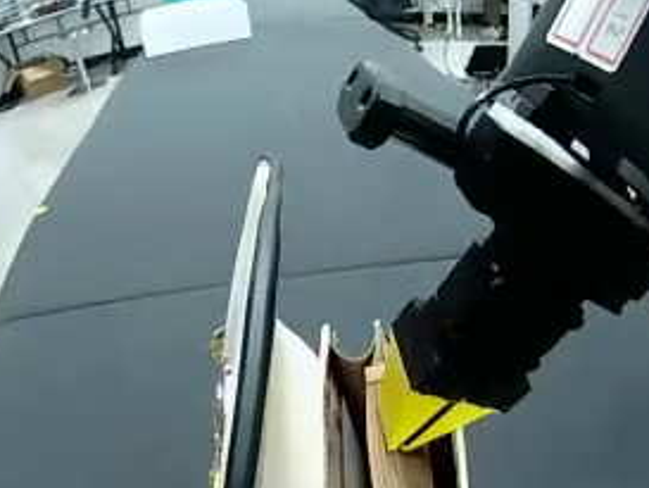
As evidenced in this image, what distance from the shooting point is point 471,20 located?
4905 millimetres

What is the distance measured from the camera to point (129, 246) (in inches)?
21.00

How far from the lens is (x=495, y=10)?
15.019 ft

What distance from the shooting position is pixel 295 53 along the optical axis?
3.753 feet

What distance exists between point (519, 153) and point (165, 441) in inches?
12.56

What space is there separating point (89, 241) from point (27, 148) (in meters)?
3.438

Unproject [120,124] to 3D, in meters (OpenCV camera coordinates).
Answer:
(-0.368, -0.234, 0.869)

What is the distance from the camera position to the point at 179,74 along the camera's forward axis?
3.605ft

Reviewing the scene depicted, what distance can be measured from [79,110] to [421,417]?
4.401 meters

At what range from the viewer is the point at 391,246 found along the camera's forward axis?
50.2cm

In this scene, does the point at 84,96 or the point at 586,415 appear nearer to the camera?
the point at 586,415

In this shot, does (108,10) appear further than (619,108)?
Yes

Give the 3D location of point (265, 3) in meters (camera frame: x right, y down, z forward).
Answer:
(-0.201, -1.010, 1.928)

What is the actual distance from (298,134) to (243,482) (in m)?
0.694

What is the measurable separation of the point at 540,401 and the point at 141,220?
1.544 ft

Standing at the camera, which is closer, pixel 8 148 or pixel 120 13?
pixel 8 148

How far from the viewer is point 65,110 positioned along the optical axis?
394.1 centimetres

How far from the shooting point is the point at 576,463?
0.298 meters

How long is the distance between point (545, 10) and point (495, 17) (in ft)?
17.491

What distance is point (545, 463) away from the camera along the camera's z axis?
0.988 feet

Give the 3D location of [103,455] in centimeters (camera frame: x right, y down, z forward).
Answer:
(-15.8, 15.2, 31.6)

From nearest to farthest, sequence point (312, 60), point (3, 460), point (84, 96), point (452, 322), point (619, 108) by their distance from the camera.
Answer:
1. point (619, 108)
2. point (452, 322)
3. point (3, 460)
4. point (312, 60)
5. point (84, 96)

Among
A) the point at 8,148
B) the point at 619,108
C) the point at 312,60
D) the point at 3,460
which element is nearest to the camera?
the point at 619,108
